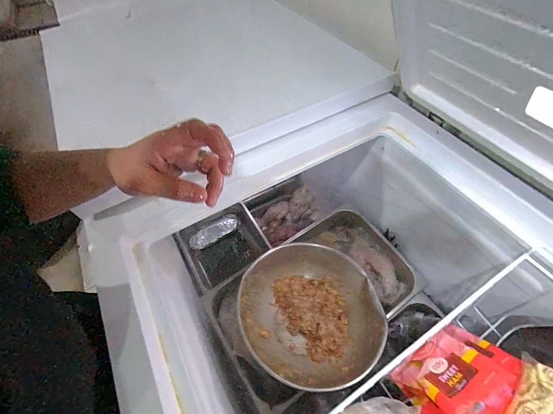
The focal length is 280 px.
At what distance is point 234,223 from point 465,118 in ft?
2.697

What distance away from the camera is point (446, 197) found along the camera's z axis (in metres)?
0.590

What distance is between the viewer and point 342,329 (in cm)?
70.1

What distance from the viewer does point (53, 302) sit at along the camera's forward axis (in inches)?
14.58

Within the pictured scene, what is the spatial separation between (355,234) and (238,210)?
45.8 cm

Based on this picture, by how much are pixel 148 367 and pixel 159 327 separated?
0.068 metres

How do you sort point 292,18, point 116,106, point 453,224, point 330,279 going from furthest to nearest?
point 116,106 > point 292,18 > point 330,279 > point 453,224

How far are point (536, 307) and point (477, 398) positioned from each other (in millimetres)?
233

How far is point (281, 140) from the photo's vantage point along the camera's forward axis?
0.580 meters

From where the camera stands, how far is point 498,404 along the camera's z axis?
403 mm

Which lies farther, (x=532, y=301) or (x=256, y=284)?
(x=256, y=284)

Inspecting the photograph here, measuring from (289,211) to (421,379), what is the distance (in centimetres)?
83.3

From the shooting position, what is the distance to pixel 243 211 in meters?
1.091

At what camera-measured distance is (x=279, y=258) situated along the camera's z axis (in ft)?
2.634

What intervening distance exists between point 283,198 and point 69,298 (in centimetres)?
89.5

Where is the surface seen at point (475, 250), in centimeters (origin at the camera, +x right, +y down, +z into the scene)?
(42.0, 9.1, 57.7)

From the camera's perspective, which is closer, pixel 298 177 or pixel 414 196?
pixel 414 196

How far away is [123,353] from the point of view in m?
0.379

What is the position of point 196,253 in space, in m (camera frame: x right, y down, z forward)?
(-0.297, 0.171, 1.066)

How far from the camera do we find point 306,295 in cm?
75.0

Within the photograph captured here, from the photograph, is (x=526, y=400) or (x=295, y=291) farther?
(x=295, y=291)

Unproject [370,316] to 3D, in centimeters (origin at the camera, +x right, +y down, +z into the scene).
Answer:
(23.6, 27.2, 69.8)

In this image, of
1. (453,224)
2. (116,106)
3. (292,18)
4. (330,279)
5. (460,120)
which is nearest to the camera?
(460,120)
